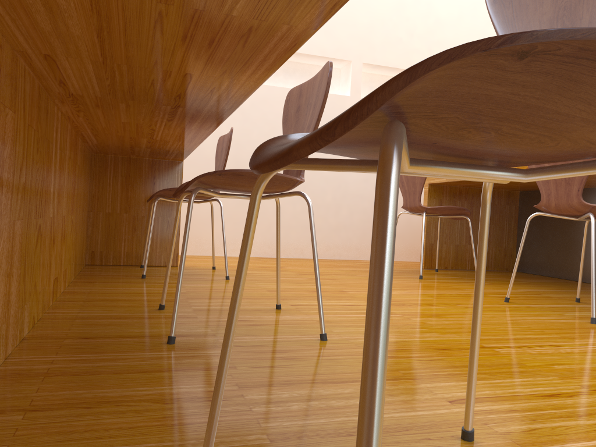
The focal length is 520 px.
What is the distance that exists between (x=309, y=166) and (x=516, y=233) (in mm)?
3435

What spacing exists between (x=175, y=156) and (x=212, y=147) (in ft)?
3.38

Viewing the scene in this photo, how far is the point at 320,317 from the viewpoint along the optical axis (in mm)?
1248

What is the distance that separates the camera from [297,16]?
0.68 m

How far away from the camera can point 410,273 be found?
9.89 ft

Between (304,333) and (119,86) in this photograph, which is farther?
(304,333)

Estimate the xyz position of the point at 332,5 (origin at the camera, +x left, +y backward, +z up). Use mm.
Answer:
(-43, -642, 271)

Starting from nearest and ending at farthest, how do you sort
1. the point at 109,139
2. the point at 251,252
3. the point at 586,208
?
1. the point at 586,208
2. the point at 109,139
3. the point at 251,252

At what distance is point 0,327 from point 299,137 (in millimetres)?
680

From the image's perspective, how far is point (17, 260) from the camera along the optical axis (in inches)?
39.9

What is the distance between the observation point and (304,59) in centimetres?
383

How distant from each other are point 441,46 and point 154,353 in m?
3.68

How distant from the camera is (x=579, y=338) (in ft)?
4.68

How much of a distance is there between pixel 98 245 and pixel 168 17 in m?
2.09

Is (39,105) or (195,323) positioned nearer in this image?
(39,105)

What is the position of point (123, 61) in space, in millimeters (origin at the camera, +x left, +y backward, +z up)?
(317, -934, 293)

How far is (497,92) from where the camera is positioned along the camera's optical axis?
292 mm

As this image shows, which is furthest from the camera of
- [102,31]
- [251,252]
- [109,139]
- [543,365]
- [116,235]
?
[251,252]

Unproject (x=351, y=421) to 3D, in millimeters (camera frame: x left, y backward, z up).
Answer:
(-78, -752, -288)

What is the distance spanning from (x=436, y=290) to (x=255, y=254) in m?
1.61

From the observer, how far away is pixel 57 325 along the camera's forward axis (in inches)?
49.2

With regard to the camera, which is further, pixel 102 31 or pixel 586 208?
pixel 586 208

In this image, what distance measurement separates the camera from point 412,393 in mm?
891
